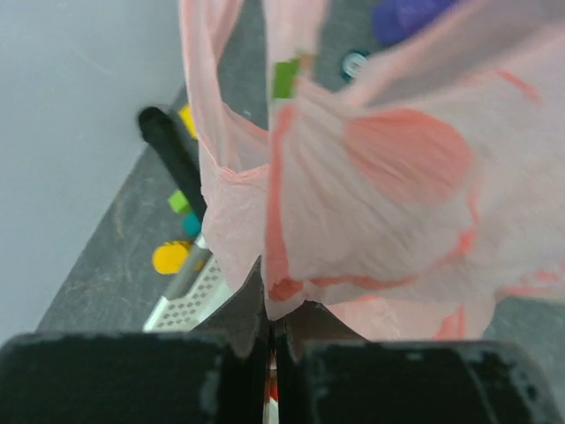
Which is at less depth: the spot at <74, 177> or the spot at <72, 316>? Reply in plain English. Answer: It's the spot at <74, 177>.
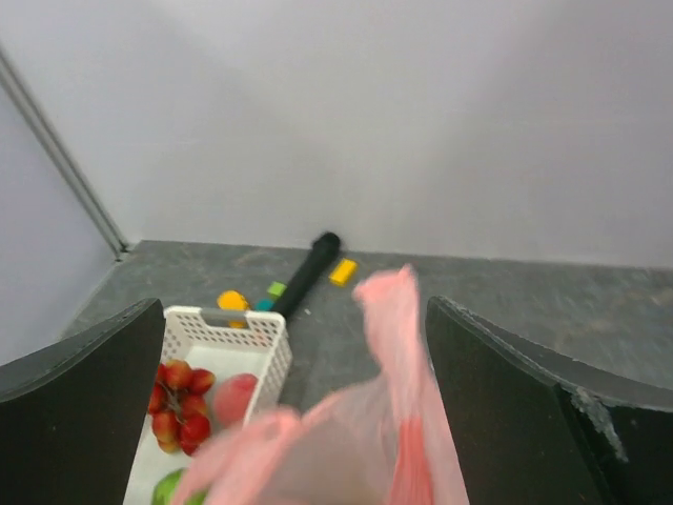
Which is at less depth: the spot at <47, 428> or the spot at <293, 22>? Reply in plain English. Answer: It's the spot at <47, 428>.
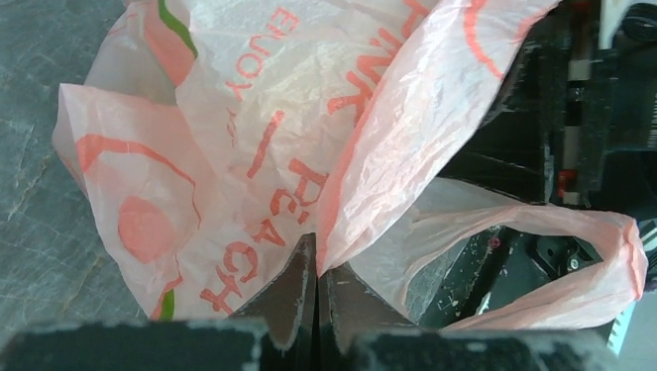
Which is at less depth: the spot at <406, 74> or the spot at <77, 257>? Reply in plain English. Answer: It's the spot at <406, 74>.
